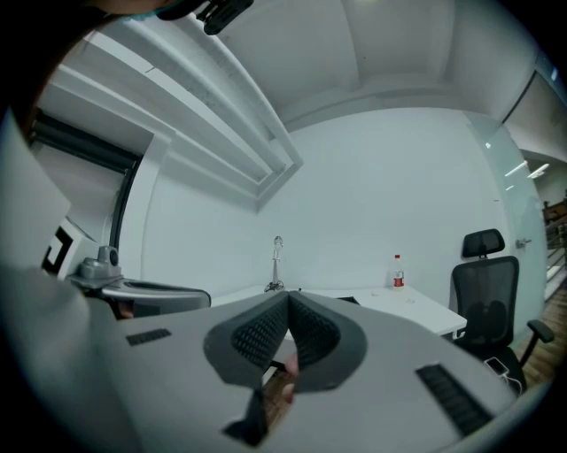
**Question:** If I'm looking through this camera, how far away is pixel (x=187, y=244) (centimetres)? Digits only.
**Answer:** 70.0

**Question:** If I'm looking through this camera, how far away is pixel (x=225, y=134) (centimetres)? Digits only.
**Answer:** 88.3

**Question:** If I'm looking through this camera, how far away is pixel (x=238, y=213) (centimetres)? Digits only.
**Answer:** 114.1

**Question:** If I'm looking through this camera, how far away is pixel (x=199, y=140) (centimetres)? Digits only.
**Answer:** 82.2

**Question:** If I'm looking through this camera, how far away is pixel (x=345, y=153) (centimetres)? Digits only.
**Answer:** 106.8

